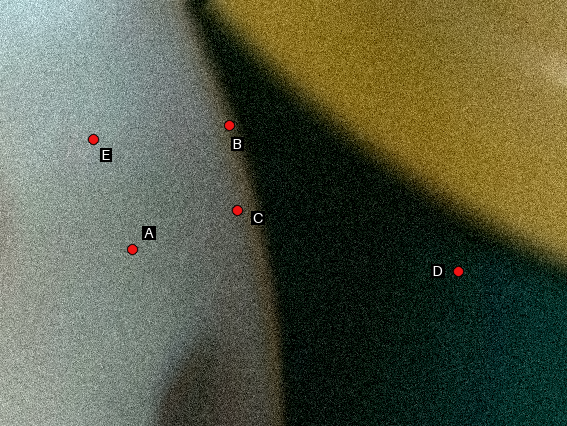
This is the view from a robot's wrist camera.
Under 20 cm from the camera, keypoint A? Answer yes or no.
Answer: Yes
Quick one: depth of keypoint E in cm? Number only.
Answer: 9.9
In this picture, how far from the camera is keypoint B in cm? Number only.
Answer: 9.7
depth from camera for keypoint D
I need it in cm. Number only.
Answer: 9.8
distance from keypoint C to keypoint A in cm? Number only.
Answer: 1.5
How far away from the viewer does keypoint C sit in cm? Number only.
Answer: 9.7
